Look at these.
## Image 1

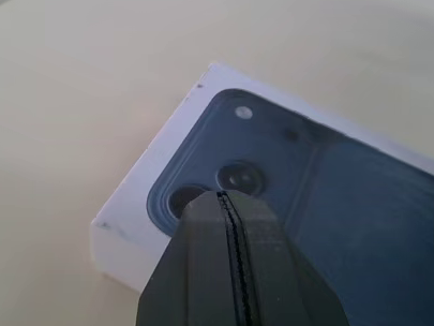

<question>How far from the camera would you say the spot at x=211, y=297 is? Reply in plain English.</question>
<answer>I'd say 6.2 centimeters.</answer>
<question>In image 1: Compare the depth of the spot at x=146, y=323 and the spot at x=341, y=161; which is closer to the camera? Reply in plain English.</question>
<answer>the spot at x=146, y=323</answer>
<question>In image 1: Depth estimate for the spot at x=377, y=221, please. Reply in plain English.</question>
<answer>Around 13.5 centimeters.</answer>
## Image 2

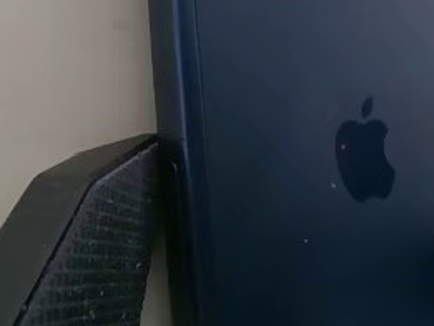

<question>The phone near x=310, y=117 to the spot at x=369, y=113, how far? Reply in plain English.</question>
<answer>Looks like 1.7 centimeters.</answer>
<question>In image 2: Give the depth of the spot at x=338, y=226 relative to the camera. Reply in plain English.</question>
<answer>That's 11.4 centimeters.</answer>
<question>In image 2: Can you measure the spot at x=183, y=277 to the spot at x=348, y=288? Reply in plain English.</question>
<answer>It comes to 3.2 centimeters.</answer>
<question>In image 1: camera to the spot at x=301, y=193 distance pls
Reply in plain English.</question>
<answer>13.3 centimeters from the camera.</answer>
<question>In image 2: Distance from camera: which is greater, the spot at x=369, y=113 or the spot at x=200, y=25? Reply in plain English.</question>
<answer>The spot at x=369, y=113 is further away.</answer>
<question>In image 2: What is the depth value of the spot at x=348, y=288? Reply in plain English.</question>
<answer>11.4 centimeters.</answer>
